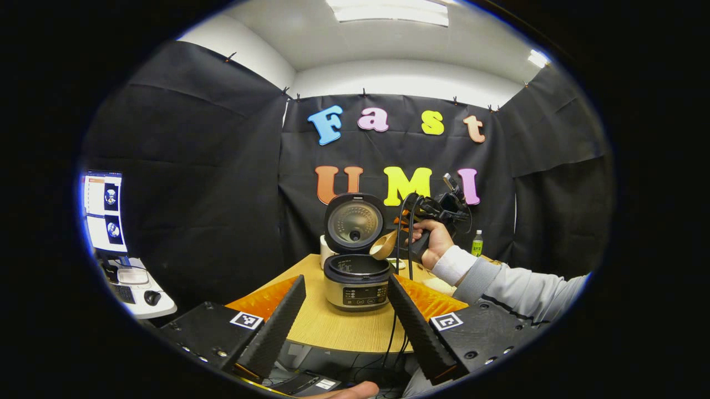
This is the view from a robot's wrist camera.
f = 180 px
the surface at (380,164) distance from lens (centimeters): 115.1
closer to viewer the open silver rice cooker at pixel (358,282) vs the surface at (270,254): open silver rice cooker at pixel (358,282)
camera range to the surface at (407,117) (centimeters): 114.7
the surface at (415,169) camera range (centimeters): 113.3
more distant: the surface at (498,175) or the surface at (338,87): surface at (338,87)
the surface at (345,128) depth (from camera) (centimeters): 117.3
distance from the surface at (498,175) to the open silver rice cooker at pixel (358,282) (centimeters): 133.6
